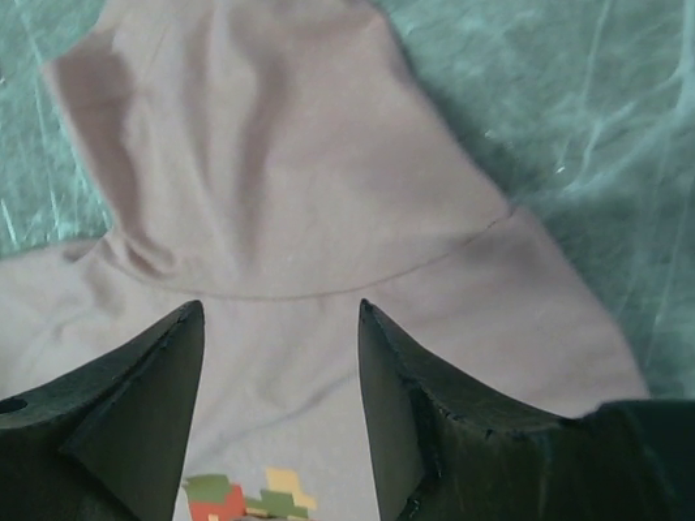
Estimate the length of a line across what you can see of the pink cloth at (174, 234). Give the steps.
True size ≈ 25.1 cm
Endpoints: (47, 66), (374, 499)
Size in the image = √((374 − 47)² + (499 − 66)²) = 543 px
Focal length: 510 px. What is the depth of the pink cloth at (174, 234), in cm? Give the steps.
Distance from the camera = focal length × true size ÷ size in the image = 510 × 25.1 ÷ 543 = 23.6 cm
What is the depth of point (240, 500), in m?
0.281
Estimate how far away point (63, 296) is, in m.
0.341
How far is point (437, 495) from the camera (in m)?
0.064
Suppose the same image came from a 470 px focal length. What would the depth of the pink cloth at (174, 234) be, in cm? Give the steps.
Distance from the camera = focal length × true size ÷ size in the image = 470 × 25.1 ÷ 543 = 21.7 cm
